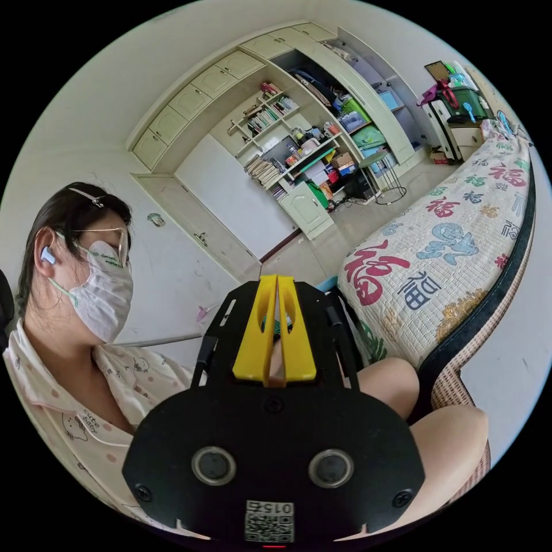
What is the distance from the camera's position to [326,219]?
2104 mm

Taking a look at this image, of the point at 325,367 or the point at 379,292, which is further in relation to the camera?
the point at 379,292

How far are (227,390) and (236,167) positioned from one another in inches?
108.37

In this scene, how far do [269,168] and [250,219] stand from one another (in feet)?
2.905

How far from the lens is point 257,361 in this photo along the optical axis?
64 millimetres

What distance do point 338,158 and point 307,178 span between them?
0.530 m

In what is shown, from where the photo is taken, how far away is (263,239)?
268.2cm

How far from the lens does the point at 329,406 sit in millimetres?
43

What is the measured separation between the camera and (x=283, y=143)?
1799 mm

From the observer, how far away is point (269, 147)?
74.97 inches

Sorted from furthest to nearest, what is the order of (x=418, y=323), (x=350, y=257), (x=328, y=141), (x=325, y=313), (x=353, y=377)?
(x=328, y=141), (x=350, y=257), (x=418, y=323), (x=325, y=313), (x=353, y=377)

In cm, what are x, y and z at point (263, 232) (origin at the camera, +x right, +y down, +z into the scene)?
(-23.1, -80.1, 260.9)

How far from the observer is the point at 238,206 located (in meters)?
2.363

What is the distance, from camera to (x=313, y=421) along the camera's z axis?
40mm

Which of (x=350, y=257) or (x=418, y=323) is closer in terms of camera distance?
(x=418, y=323)

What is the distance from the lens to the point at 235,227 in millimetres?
2549

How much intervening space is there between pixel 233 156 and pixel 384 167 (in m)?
2.205

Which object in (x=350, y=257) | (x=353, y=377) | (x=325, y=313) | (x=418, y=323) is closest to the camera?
(x=353, y=377)

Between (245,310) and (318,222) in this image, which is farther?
(318,222)

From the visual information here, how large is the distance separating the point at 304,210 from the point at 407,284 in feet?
6.588

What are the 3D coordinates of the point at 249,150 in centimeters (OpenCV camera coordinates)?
(-41.5, -194.5, 196.4)

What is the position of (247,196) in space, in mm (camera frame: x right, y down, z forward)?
(-454, -1303, 2291)

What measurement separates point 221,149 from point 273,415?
2922mm
